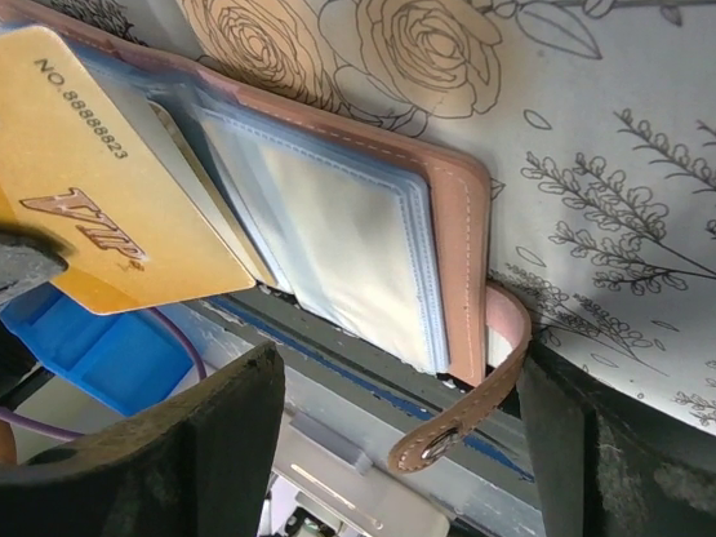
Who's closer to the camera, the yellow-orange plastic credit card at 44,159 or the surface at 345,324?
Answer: The yellow-orange plastic credit card at 44,159
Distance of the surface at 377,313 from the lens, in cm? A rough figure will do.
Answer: About 16 cm
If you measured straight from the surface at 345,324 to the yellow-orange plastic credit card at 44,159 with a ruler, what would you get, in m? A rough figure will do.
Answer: About 0.10 m
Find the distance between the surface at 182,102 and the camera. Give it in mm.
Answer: About 135 mm
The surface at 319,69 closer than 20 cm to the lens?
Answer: Yes
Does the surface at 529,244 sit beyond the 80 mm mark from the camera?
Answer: Yes
